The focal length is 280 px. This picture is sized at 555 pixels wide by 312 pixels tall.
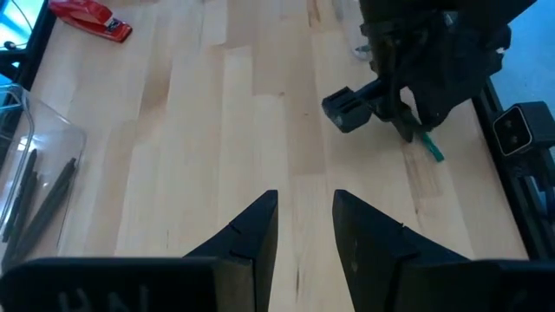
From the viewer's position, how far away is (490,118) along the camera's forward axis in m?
0.332

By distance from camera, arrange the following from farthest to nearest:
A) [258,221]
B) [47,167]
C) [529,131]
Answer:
[47,167], [529,131], [258,221]

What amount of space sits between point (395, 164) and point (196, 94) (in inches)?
12.11

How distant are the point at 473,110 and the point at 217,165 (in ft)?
1.108

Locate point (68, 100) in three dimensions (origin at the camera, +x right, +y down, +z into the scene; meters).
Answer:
(-0.376, -0.104, 0.493)

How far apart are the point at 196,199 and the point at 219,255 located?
1.077 feet

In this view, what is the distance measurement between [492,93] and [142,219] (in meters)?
0.479

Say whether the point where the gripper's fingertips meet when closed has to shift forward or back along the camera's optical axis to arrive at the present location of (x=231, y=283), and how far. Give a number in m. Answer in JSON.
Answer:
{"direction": "back", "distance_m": 0.064}

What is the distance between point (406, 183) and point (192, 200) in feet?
0.886

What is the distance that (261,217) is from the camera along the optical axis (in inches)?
3.17

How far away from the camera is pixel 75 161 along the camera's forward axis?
0.436 metres

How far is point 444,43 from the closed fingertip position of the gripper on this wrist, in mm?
205

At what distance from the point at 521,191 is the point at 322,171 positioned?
0.214 metres

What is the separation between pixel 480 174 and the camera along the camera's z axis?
317 mm

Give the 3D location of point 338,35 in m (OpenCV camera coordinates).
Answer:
(0.090, -0.189, 0.430)

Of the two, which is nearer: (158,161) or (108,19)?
(158,161)

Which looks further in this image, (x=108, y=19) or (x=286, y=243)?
(x=108, y=19)

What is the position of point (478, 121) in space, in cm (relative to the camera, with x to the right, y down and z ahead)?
(24.3, -4.6, 34.1)

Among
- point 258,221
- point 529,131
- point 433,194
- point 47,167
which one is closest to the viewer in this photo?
point 258,221

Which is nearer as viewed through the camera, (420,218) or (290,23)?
(420,218)

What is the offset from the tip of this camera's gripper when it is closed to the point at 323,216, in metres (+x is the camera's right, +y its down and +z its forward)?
(0.041, 0.049, 0.223)

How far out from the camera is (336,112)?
0.934 feet

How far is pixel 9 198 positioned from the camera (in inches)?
16.96

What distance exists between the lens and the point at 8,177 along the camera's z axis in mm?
449

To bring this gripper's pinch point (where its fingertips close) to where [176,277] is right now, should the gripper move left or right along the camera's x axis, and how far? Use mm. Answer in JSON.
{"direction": "left", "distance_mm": 23}

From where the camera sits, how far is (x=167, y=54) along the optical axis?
1.598 ft

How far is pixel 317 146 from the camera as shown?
1.205ft
